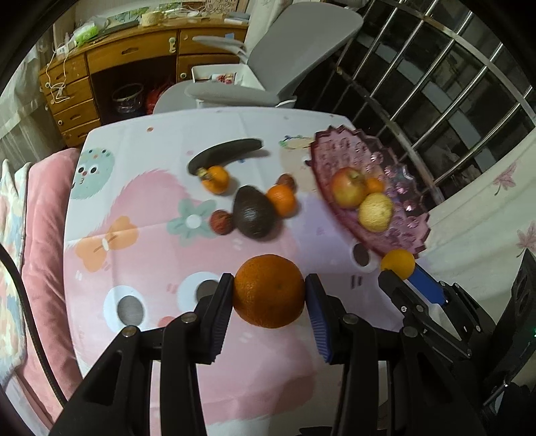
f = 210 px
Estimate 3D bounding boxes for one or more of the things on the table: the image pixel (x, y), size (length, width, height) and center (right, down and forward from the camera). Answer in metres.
- brown lychee: [221, 221], [0.030, 0.028, 0.027], [-0.062, 0.007, 0.271] m

